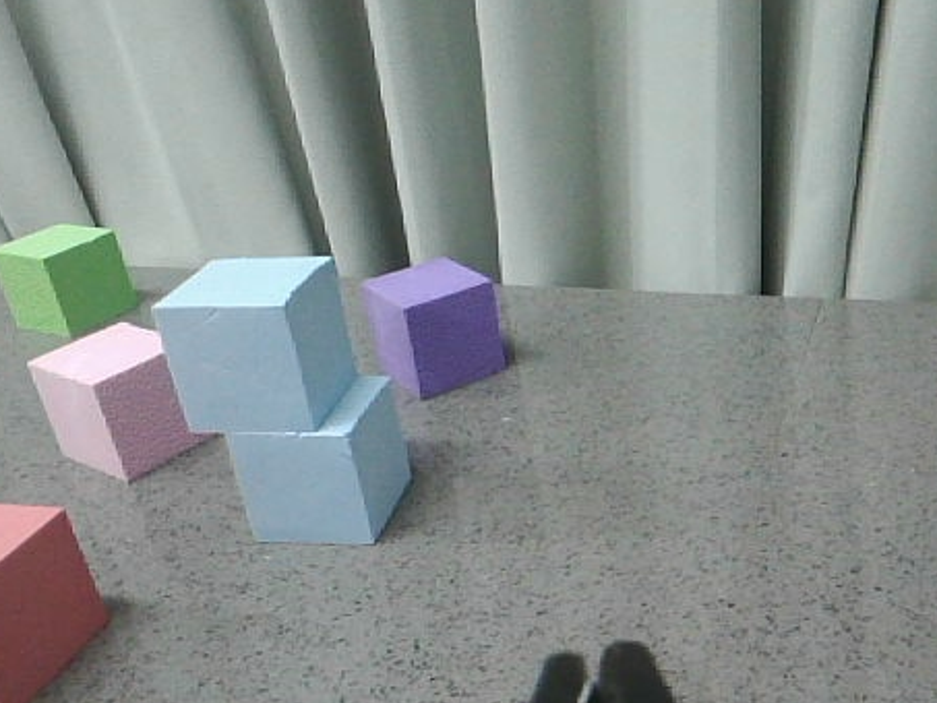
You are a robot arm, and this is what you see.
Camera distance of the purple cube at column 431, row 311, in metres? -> Around 0.590 metres.
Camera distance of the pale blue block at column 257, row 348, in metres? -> Around 0.437 metres.
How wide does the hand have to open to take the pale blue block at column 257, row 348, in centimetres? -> Roughly 7.7 centimetres.
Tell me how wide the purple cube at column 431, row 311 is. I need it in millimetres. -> Looks like 77 millimetres.
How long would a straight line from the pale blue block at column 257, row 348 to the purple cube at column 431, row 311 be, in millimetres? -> Somewhere around 165 millimetres.
